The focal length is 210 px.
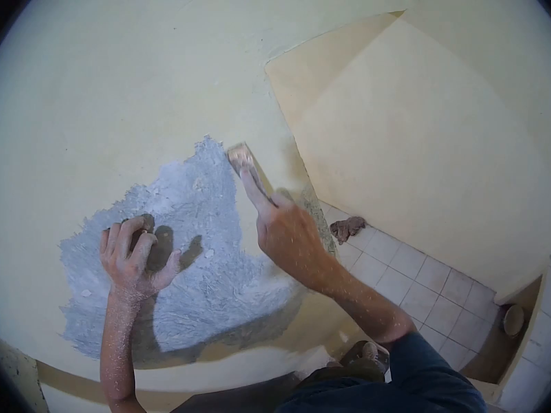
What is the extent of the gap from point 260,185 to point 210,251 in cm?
15.0

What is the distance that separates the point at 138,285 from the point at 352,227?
235.4 cm

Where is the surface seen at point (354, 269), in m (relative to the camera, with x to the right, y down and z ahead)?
(0.868, 0.695, 2.152)

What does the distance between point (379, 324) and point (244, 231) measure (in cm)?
28.6

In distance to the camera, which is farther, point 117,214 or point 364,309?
point 364,309

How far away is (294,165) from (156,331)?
44.8cm

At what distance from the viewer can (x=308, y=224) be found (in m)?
0.270

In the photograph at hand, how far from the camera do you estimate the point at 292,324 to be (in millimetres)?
799

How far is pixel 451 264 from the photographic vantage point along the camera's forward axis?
5.257ft

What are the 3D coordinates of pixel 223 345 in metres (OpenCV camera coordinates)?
(-0.159, 0.415, 0.520)

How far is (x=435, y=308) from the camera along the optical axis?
1.522 metres

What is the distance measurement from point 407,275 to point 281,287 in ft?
6.044

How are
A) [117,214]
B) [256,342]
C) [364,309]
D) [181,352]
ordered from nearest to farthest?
[117,214] → [364,309] → [181,352] → [256,342]

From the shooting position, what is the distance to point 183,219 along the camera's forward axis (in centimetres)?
29.2

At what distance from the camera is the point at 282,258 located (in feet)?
0.860

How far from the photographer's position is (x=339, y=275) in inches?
10.26

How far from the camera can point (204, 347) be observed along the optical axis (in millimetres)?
464

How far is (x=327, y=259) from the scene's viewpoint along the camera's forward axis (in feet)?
0.863

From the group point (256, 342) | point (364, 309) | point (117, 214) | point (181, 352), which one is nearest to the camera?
point (117, 214)

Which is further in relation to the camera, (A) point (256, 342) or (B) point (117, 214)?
(A) point (256, 342)

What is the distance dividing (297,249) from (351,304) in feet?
0.379

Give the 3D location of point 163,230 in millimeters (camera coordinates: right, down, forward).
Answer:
(-163, 35, 277)
